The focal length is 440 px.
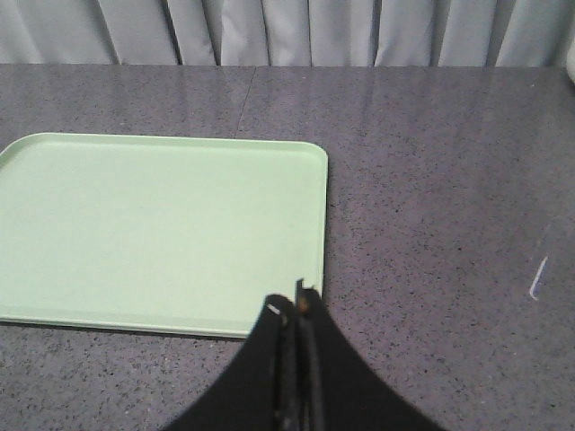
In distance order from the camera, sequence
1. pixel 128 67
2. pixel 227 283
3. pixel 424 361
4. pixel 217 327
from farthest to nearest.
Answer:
pixel 128 67, pixel 227 283, pixel 217 327, pixel 424 361

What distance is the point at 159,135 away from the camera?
0.555m

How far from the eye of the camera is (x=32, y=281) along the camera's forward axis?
0.376 m

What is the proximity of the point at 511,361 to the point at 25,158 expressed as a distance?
52.8cm

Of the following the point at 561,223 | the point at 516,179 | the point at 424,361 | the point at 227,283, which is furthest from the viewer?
the point at 516,179

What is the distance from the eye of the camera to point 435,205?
439 millimetres

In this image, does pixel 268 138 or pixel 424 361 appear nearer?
pixel 424 361

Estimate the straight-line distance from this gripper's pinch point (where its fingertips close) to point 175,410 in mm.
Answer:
217

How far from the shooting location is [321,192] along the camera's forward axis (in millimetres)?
454

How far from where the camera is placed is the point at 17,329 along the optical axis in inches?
13.50

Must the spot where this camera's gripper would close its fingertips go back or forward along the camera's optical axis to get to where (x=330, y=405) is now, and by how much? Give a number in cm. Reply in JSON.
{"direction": "back", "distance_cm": 5.0}

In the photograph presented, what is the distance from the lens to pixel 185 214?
0.436m

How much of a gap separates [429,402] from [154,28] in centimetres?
65.1

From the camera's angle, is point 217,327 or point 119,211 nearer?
point 217,327

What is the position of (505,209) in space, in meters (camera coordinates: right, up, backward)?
(0.213, -0.004, -0.431)

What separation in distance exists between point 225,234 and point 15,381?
0.192 metres

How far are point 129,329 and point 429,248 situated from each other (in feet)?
0.851

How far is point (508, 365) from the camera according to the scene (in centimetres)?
30.8

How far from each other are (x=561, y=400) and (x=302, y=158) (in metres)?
0.323

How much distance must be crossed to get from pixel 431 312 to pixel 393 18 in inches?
18.32

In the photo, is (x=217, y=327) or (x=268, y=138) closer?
(x=217, y=327)

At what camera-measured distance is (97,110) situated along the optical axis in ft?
1.998

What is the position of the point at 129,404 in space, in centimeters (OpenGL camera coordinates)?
(-10.3, -13.2, -29.6)

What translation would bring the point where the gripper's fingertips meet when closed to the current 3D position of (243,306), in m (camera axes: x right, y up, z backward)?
(-0.036, -0.049, -0.234)

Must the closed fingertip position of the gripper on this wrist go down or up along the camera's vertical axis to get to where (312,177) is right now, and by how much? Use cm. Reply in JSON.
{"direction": "up", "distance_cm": 6.2}

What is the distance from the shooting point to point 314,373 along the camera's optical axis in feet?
0.249

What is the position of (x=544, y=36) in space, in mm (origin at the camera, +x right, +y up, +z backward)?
(378, 246, -650)
